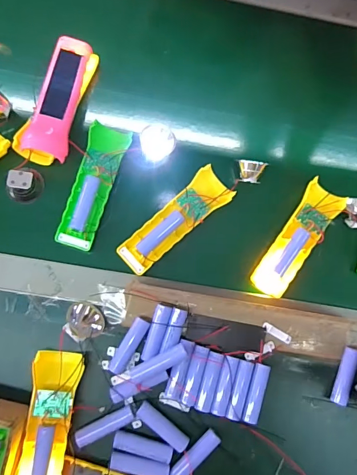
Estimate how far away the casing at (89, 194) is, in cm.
45.5
